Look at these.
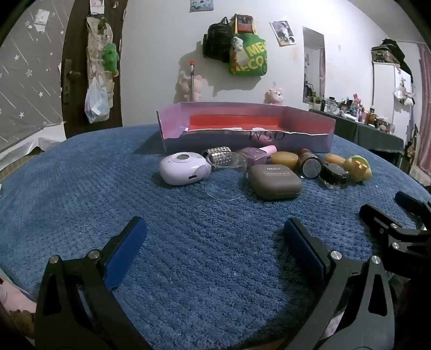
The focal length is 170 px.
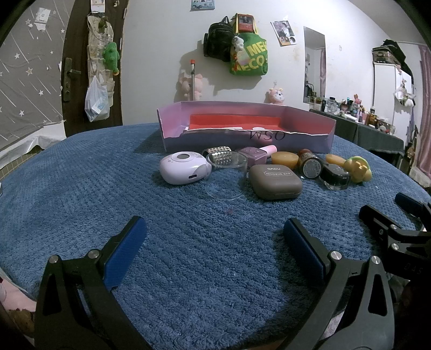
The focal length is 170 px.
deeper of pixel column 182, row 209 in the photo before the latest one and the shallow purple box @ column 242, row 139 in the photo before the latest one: shallow purple box @ column 242, row 139 in the photo before the latest one
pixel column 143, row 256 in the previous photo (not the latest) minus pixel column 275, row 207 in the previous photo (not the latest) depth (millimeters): -46
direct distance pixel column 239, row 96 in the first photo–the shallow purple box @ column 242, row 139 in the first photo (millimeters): 1288
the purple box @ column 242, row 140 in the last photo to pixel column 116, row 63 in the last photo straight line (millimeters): 1254
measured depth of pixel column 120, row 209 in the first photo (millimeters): 128
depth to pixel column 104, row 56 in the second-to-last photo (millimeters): 765
